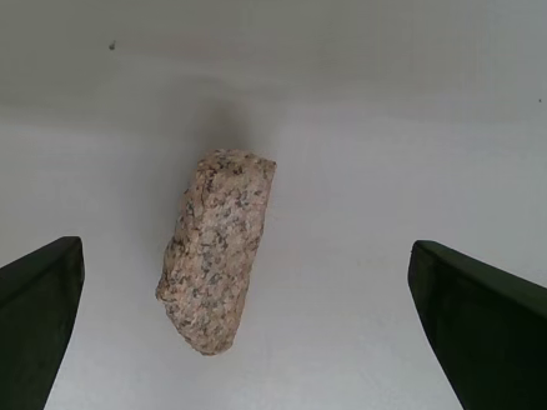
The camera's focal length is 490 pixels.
Query: How far does the rock extend at its longest?
a. 4.0 centimetres b. 5.8 centimetres
Result: b.
